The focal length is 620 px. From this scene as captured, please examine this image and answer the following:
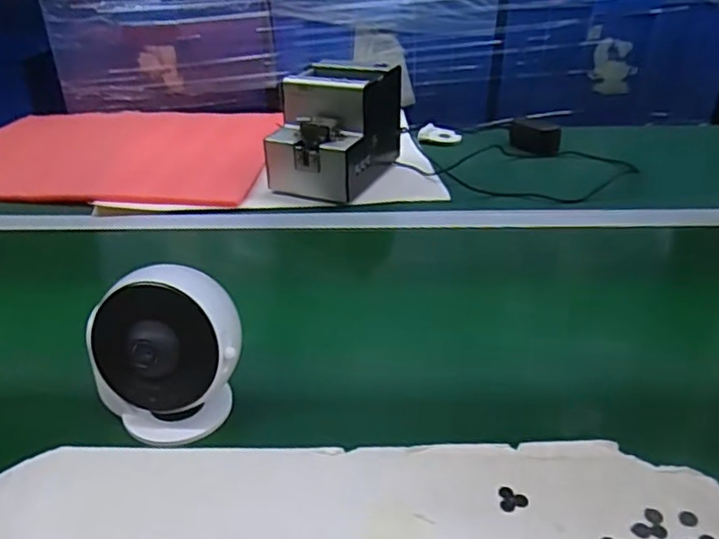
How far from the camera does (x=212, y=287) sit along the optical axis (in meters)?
0.471

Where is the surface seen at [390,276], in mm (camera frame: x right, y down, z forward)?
(60, 15, 1226)

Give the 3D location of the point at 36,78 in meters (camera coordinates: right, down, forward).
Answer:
(-0.988, -0.584, 1.847)

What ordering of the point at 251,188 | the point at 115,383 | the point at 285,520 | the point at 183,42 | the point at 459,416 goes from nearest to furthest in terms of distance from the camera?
the point at 285,520 < the point at 115,383 < the point at 251,188 < the point at 183,42 < the point at 459,416

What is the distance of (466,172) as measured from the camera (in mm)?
921

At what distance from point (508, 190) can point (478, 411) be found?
0.549 metres

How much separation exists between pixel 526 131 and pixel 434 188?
232 millimetres

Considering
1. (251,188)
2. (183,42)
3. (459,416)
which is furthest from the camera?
(459,416)

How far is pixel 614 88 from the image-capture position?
3.943 ft

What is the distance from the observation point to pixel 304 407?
1.250 metres

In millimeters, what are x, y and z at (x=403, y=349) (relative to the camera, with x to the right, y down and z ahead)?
(86, 157, 1241)

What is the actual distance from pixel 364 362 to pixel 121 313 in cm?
83.6

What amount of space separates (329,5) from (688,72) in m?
0.670

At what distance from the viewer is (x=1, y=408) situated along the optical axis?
0.954 m

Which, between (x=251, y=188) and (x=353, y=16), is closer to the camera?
(x=251, y=188)

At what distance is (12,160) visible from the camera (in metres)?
0.972

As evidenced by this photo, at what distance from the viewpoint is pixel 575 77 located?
1.194 m

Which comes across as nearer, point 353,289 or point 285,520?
point 285,520

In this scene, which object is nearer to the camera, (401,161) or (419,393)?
(401,161)

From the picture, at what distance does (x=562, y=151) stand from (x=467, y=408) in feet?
1.813

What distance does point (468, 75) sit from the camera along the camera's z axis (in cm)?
119.8

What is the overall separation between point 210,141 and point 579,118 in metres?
0.701

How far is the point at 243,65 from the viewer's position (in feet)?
3.779
